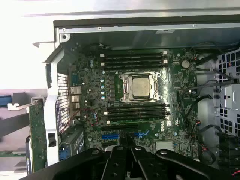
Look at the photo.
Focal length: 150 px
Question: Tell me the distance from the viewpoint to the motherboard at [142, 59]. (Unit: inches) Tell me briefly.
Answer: The distance between the lens and the motherboard at [142, 59] is 14.0 inches.

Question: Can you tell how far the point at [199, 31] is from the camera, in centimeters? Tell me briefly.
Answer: The distance between the lens and the point at [199, 31] is 22.9 centimeters.

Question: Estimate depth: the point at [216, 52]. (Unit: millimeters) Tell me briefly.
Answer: The point at [216, 52] appears at a camera distance of 371 millimeters.

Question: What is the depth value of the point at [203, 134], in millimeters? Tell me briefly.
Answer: The point at [203, 134] sits 381 millimeters from the camera.

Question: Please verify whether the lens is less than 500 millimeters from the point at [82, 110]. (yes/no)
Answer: yes

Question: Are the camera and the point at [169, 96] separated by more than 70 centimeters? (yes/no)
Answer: no

